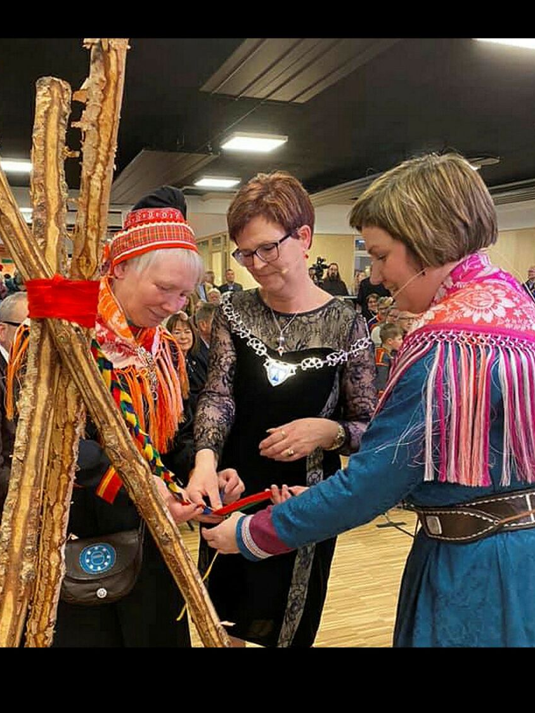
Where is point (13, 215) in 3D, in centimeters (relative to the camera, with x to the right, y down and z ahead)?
(-26, -14, 57)

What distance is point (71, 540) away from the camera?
2.89 feet

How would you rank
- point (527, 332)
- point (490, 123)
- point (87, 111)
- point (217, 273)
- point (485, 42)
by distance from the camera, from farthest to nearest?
point (217, 273)
point (490, 123)
point (485, 42)
point (527, 332)
point (87, 111)

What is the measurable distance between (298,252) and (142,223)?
0.30 meters

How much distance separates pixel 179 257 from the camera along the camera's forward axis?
0.97m

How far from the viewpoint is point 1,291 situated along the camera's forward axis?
5.45 m

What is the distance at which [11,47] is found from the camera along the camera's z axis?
3.43 meters

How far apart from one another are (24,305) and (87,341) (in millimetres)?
1085

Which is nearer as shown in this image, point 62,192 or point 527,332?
point 62,192

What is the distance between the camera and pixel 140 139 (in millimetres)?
5874

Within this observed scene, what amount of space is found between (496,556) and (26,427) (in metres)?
0.60

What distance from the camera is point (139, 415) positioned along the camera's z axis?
3.13 feet

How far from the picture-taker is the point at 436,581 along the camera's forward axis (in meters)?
0.80

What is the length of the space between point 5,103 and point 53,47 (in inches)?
61.4

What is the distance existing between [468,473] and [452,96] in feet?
14.4

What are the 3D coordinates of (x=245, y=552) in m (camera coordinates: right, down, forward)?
(-0.03, 0.29, 0.85)

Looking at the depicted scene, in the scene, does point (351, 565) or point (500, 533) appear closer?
point (500, 533)

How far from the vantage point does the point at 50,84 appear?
1.92 feet

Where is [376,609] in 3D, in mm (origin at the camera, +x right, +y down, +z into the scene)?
(422, 984, 2257)

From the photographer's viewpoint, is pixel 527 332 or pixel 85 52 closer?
pixel 527 332

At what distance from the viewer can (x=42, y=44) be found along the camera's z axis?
3.38m

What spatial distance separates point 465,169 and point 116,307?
565 millimetres

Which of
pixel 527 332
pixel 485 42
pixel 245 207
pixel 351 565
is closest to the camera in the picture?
pixel 527 332
